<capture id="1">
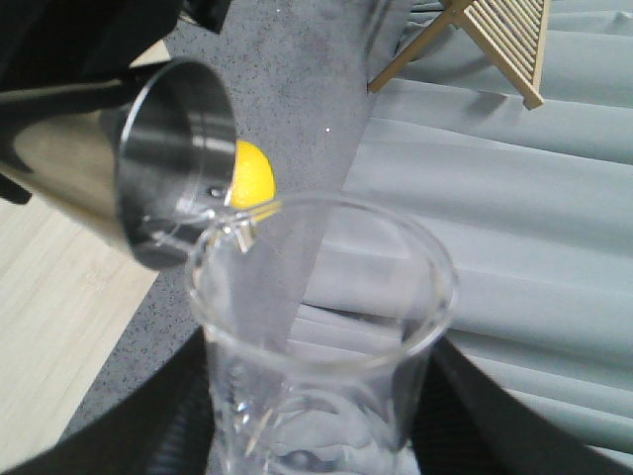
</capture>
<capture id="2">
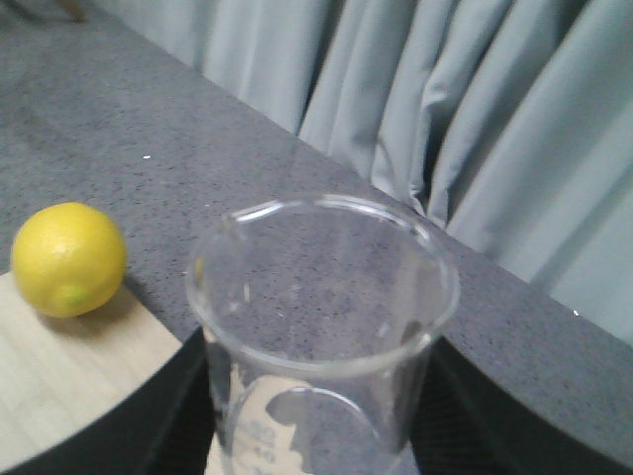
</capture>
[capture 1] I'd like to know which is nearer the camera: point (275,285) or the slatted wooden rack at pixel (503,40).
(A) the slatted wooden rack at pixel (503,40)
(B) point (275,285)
B

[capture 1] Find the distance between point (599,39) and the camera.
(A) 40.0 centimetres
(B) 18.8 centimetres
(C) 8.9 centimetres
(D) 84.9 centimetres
D

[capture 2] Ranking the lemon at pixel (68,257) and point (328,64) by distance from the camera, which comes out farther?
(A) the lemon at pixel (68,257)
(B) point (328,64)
B

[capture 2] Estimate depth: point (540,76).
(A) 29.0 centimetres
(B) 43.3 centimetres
B

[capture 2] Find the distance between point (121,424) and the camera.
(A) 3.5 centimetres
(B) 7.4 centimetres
B

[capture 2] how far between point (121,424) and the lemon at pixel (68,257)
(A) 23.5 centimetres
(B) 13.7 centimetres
A

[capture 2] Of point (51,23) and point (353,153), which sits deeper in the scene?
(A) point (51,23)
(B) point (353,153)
A

